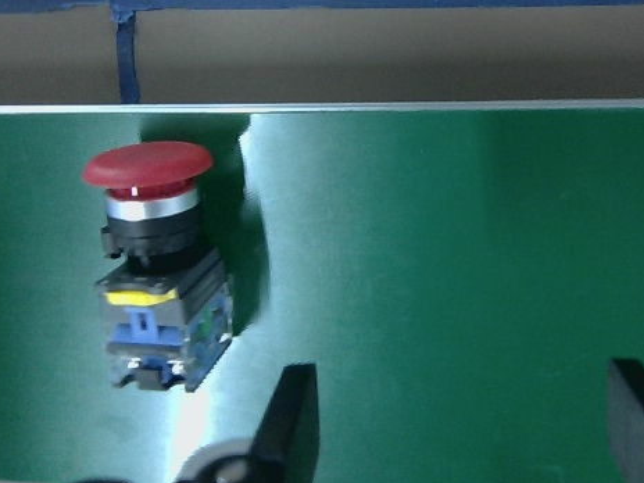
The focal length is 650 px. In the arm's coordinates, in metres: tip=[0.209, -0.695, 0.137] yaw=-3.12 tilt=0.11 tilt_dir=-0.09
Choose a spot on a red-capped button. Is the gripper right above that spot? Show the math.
Red-capped button: at (157, 165)
Spot straight below the gripper: (467, 298)
Error right in the image ≈ -0.099 m
Error up in the image ≈ 0.051 m
Image right, in the arm's axes = (cos(yaw), sin(yaw)) = (cos(-3.12), sin(-3.12)) = (-1.000, -0.022)
Image up, in the arm's axes = (-sin(yaw), cos(yaw)) = (0.022, -1.000)
Move = error right × image right + error up × image up = -0.099 × (-1.000, -0.022) + 0.051 × (0.022, -1.000) = (0.100, -0.049) m
Target = tip + move = (0.209, -0.695) + (0.100, -0.049) = (0.309, -0.744) m
Distance to move = √(0.100² + (-0.049)²) = 0.111 m
Lined up (within 0.02 m)? 0.111 ≥ 0.02, so no
